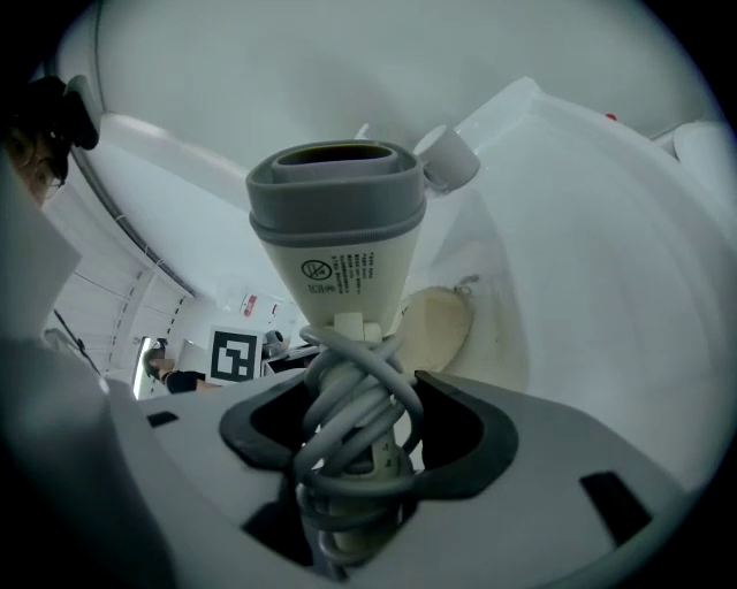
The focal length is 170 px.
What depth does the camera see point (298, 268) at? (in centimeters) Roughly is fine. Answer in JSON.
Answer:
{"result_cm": 6}
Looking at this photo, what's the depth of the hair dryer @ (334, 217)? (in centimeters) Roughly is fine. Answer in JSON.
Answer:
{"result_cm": 5}
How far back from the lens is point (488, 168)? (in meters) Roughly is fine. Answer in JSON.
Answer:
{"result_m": 0.22}
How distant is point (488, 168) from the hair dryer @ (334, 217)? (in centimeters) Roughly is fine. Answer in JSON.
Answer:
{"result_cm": 32}
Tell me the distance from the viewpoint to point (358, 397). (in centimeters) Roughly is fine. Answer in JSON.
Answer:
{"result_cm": 7}
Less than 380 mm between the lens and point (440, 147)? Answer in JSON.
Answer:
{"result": true}
